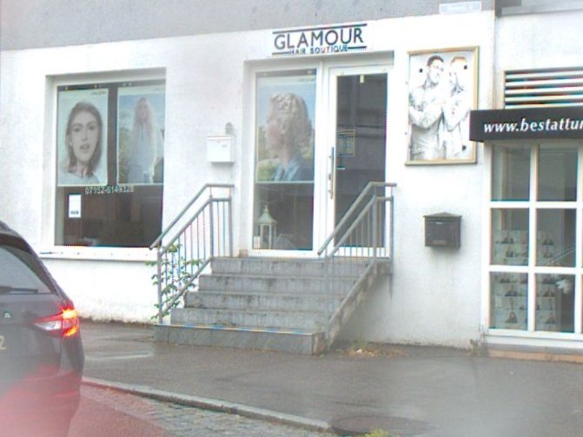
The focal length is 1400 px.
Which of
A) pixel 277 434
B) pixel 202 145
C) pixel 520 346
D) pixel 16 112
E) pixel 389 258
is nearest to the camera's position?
pixel 277 434

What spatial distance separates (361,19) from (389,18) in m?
0.37

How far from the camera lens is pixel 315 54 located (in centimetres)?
1721

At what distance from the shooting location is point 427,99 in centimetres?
1633

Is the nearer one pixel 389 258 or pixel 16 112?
pixel 389 258

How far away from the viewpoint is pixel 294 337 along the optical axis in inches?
599

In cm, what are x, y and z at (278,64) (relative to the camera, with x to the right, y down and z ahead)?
(-16, -184, 1762)

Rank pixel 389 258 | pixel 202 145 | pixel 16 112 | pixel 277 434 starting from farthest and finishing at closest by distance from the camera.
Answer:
1. pixel 16 112
2. pixel 202 145
3. pixel 389 258
4. pixel 277 434

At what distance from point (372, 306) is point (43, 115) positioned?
5.79 m

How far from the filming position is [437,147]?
53.3 ft

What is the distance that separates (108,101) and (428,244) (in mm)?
5369

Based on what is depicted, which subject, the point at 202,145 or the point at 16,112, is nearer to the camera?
the point at 202,145

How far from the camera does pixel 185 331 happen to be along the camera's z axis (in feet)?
52.3

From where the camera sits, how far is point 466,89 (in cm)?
1609

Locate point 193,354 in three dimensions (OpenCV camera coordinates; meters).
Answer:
(-1.02, 1.35, 14.59)

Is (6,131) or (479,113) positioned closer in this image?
(479,113)

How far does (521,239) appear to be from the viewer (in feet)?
51.6

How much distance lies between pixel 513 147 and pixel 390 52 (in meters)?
1.93

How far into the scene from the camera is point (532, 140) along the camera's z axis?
15277 millimetres

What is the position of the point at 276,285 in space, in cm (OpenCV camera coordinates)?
(-17, 74, 1627)

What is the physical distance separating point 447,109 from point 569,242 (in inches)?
116

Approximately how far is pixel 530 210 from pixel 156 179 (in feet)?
17.2

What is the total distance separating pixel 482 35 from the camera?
1599 centimetres
